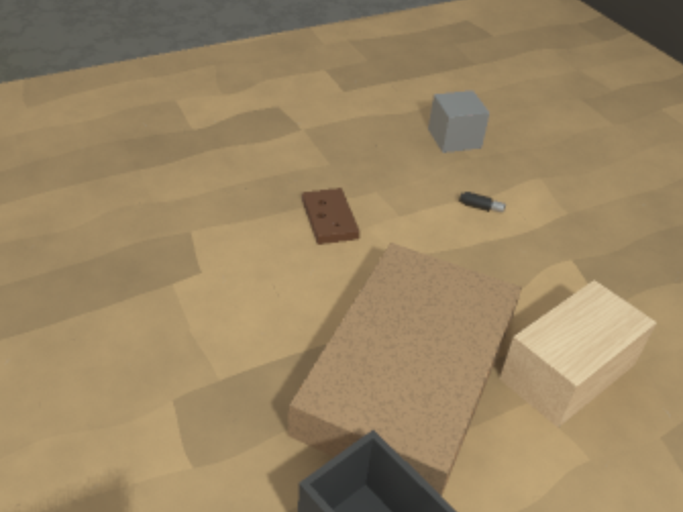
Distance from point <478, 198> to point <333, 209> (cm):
14.1 cm
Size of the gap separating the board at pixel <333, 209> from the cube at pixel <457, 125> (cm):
13.5 cm
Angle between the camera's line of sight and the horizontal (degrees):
43 degrees
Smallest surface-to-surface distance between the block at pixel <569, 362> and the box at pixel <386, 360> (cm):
0.8 cm
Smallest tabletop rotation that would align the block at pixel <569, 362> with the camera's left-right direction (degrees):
40 degrees
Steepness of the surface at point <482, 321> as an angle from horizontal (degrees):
0 degrees
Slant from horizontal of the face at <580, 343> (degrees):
0 degrees
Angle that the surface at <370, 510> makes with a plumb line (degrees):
89 degrees
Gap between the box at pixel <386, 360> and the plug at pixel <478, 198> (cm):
12.2 cm
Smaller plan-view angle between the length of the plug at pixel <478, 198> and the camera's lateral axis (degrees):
20 degrees
